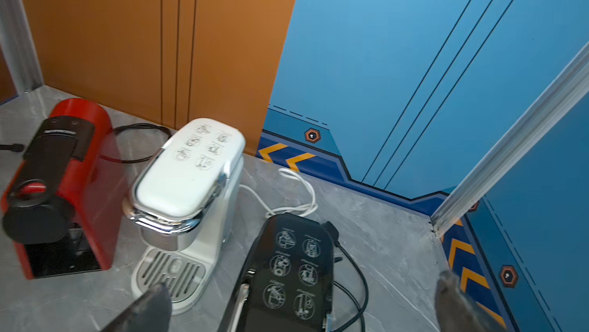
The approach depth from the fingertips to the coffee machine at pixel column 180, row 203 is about 19 cm.
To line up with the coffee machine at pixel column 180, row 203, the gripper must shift left.
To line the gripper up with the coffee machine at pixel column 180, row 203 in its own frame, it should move 15 cm left and 11 cm down.
